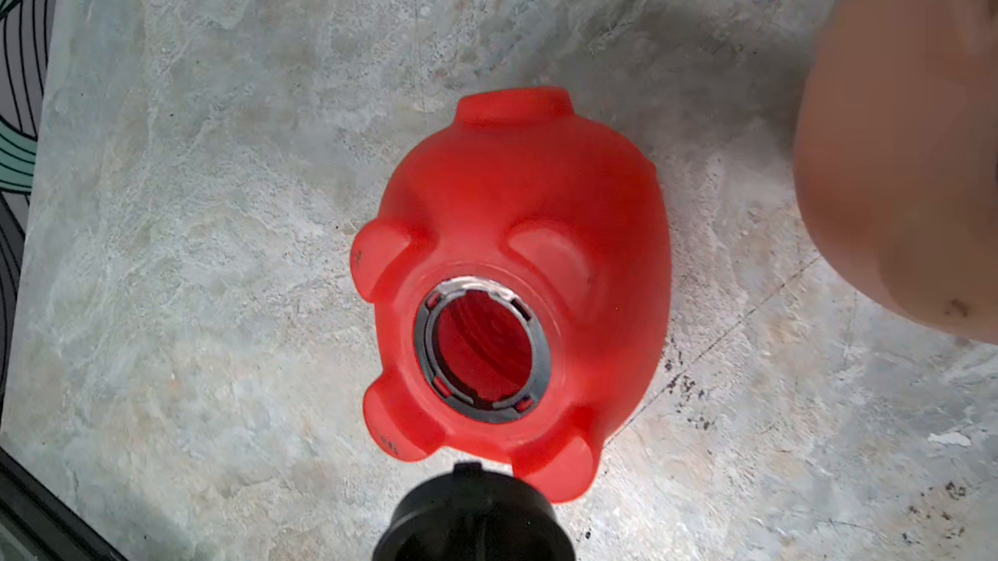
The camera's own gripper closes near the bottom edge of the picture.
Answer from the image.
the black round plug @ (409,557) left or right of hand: Left
